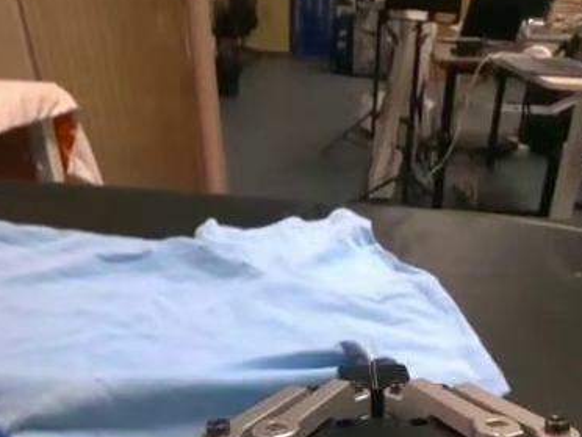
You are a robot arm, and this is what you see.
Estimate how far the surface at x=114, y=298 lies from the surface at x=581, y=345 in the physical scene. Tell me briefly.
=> The distance of the surface at x=581, y=345 from the surface at x=114, y=298 is about 33.7 cm.
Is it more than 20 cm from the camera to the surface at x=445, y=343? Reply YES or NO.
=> YES
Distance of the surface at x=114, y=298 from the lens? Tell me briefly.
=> Seen from the camera, the surface at x=114, y=298 lies at a depth of 39.7 cm.
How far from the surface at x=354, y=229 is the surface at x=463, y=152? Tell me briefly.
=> Measured point to point, the surface at x=463, y=152 and the surface at x=354, y=229 are 327.1 cm apart.
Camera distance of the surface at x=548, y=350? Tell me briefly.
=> The estimated depth of the surface at x=548, y=350 from the camera is 32.9 cm.
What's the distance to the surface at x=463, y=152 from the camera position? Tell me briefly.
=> The surface at x=463, y=152 has a depth from the camera of 350.6 cm.
